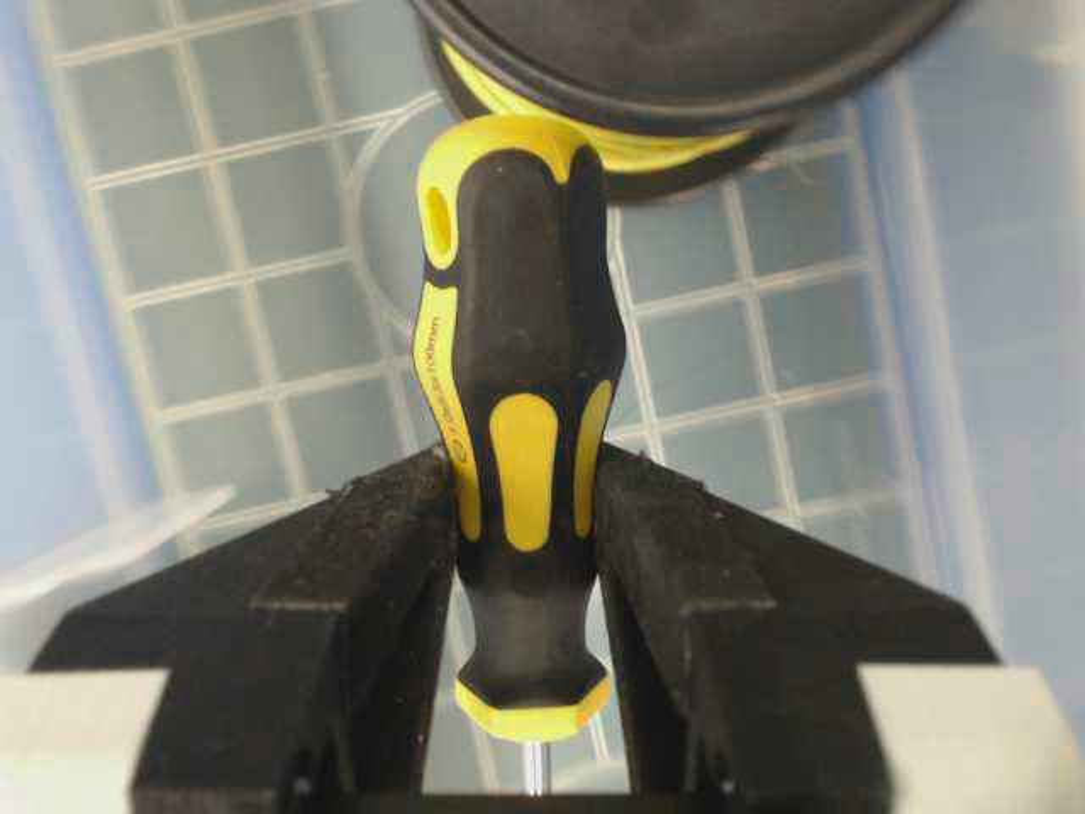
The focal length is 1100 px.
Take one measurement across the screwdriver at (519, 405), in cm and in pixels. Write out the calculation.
Actual span ≈ 7.3 cm
Endpoints: (519, 117), (519, 740)
Span in the image = 740 − 117 = 623 px
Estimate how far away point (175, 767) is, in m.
0.08
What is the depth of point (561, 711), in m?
0.13
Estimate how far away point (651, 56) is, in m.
0.13
